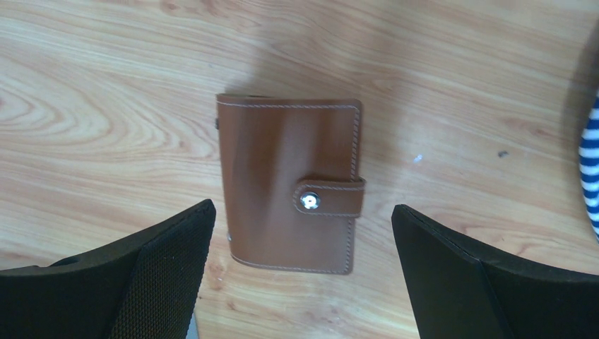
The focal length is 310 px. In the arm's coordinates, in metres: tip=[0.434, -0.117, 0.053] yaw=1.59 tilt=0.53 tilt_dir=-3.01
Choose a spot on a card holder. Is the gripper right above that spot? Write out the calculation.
Card holder: pixel (294, 185)
Spot straight below the gripper: (305, 200)
Gap right in the image ~ -0.006 m
Gap up in the image ~ 0.006 m
Image right, in the arm's axes = (cos(yaw), sin(yaw)) = (cos(1.59), sin(1.59)) = (-0.019, 1.000)
Image up, in the arm's axes = (-sin(yaw), cos(yaw)) = (-1.000, -0.019)
Move = gap right * image right + gap up * image up = -0.006 * (-0.019, 1.000) + 0.006 * (-1.000, -0.019) = (-0.006, -0.006) m
New position = tip + move = (0.434, -0.117) + (-0.006, -0.006) = (0.428, -0.123) m
Length of the move = sqrt((-0.006)**2 + (-0.006)**2) = 0.008 m
Lined up (within 0.02 m)? 0.008 < 0.02, so yes
